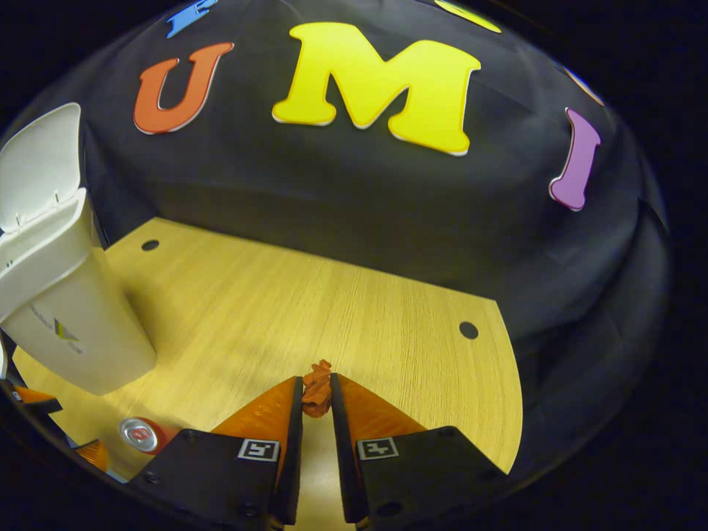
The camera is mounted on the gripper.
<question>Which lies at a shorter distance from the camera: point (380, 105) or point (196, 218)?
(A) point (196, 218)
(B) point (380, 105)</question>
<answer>B</answer>
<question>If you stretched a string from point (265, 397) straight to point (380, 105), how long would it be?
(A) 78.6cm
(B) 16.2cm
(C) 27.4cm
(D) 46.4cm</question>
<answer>D</answer>
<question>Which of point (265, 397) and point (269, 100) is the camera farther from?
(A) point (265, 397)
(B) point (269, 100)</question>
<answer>B</answer>
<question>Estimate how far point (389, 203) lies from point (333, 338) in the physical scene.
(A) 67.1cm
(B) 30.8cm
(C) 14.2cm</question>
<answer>B</answer>
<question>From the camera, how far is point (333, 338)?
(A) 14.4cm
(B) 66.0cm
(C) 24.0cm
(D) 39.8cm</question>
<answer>D</answer>
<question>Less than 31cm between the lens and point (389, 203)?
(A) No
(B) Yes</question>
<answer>A</answer>
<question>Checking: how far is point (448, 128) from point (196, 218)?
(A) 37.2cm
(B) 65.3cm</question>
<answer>B</answer>
